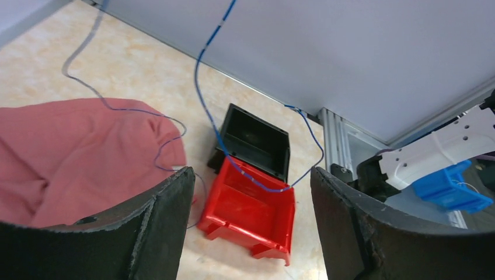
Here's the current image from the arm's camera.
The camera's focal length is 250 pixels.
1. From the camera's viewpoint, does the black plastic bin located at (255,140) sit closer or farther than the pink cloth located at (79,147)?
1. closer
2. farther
2
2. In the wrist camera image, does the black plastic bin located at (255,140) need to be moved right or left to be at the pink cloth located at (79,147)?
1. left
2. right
1
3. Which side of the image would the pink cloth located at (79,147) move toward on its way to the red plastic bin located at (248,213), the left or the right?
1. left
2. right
2
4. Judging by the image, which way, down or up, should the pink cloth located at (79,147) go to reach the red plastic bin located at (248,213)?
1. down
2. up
1
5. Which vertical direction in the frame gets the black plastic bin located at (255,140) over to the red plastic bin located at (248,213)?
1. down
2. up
1
